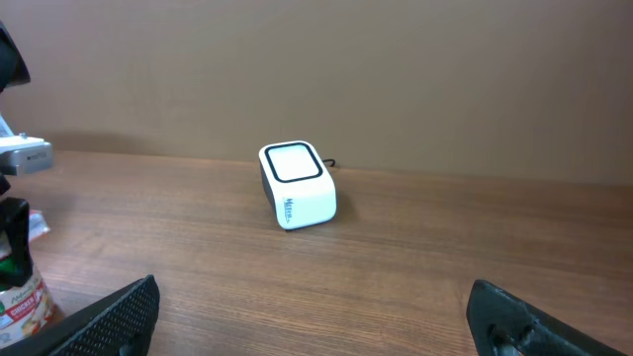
sideways move to the pack: Left by 0.261 metres.
Image vertical correction to aim the fingers at the pack: Down.
the white scanner side relative to gripper (left/right): Left.
